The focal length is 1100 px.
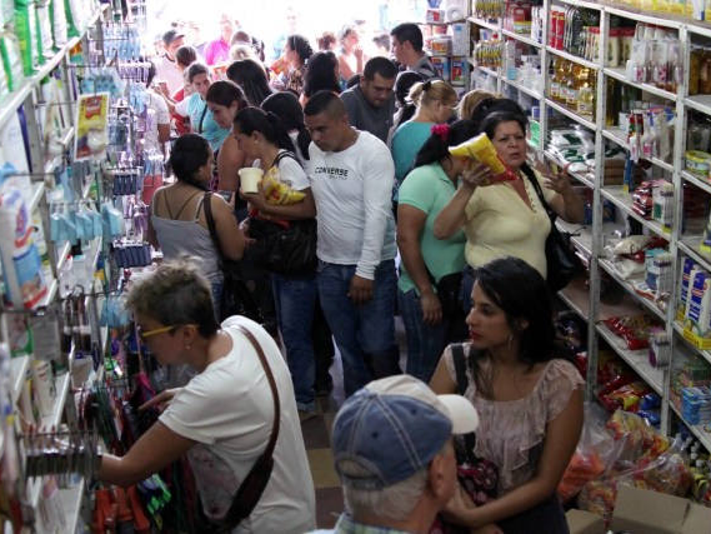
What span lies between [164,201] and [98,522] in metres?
1.95

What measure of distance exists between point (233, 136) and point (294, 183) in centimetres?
97

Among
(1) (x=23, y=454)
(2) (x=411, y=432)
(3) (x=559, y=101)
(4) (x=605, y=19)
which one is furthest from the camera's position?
(3) (x=559, y=101)

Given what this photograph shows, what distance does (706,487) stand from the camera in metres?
4.52

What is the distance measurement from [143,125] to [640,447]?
314 centimetres

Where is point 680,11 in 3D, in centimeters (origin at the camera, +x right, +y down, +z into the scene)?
(136, -107, 460)

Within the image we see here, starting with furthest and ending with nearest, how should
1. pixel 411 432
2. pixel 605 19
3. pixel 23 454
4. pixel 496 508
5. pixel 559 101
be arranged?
pixel 559 101 > pixel 605 19 > pixel 496 508 > pixel 23 454 > pixel 411 432

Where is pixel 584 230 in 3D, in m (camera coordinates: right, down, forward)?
(1.26, -0.20, 6.07)

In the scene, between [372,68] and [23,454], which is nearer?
[23,454]

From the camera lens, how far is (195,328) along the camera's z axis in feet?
9.46

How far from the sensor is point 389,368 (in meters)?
5.39

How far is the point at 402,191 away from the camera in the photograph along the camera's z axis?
15.2 feet

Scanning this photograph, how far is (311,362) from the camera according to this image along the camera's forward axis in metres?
5.63

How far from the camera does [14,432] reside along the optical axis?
7.19 feet

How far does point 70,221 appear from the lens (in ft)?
10.4

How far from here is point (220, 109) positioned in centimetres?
642

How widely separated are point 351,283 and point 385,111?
86.8 inches

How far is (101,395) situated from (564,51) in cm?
379

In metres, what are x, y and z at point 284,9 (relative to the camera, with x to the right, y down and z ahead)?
(-0.80, -2.91, 12.44)

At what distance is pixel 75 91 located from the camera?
385 cm

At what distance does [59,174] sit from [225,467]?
3.22 feet

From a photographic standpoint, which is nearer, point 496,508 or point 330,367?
point 496,508

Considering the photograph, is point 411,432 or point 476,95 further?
point 476,95
